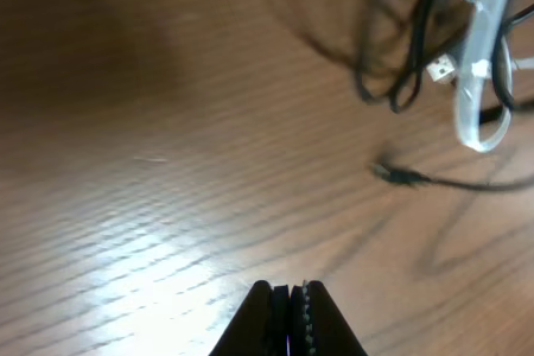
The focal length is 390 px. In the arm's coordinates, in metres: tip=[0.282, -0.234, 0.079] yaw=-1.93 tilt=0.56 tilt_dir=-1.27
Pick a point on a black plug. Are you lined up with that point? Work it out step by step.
Black plug: pixel (393, 172)
Spot straight below the gripper: (199, 219)
Gap right in the picture ≈ 0.108 m
Gap up in the picture ≈ 0.016 m
Picture right, in the arm's axes = (cos(yaw), sin(yaw)) = (cos(-1.93), sin(-1.93)) = (-0.352, -0.936)
Picture up, in the arm's axes = (-sin(yaw), cos(yaw)) = (0.936, -0.352)
Move = gap right × picture right + gap up × picture up = 0.108 × (-0.352, -0.936) + 0.016 × (0.936, -0.352) = (-0.023, -0.107) m
New position = tip + move = (0.282, -0.234) + (-0.023, -0.107) = (0.259, -0.341) m
Length of the move = √((-0.023)² + (-0.107)²) = 0.109 m
Lined up (within 0.02 m)? 0.109 ≥ 0.02, so no
